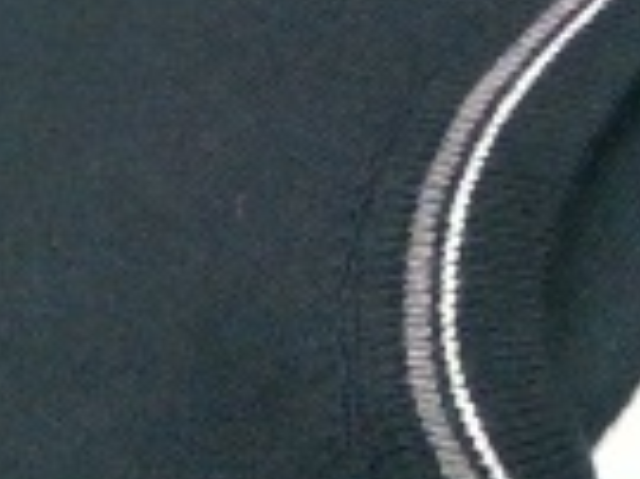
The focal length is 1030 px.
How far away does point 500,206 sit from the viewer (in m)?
0.159

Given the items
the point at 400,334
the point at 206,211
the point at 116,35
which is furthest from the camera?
the point at 116,35

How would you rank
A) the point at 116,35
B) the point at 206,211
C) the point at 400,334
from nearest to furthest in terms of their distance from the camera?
1. the point at 400,334
2. the point at 206,211
3. the point at 116,35

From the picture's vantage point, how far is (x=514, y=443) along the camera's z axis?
0.467 feet

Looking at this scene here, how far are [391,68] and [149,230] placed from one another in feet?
0.166

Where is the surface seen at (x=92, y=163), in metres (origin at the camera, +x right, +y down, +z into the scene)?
(-0.041, -0.014, 0.182)

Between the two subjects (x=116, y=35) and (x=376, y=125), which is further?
(x=116, y=35)

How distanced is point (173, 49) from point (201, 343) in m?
0.063

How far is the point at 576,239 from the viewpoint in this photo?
0.167 m

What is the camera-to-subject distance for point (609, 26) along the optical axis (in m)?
0.181

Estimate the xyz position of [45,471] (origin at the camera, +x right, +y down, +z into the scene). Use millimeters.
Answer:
(-41, 34, 152)

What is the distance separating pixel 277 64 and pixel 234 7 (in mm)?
19

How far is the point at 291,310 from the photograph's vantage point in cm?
15.8

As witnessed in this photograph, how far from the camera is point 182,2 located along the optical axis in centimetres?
20.1

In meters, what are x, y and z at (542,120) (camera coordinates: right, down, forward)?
(0.035, -0.019, 0.168)

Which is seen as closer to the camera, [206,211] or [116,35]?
[206,211]

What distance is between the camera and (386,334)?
0.493 feet

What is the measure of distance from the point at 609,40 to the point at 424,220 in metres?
0.050

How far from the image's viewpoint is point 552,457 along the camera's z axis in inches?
5.63

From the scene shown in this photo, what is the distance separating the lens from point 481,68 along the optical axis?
0.176 m

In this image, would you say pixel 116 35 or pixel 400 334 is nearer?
pixel 400 334

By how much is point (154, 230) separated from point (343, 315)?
3.8 cm

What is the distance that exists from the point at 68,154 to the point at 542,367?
0.294ft
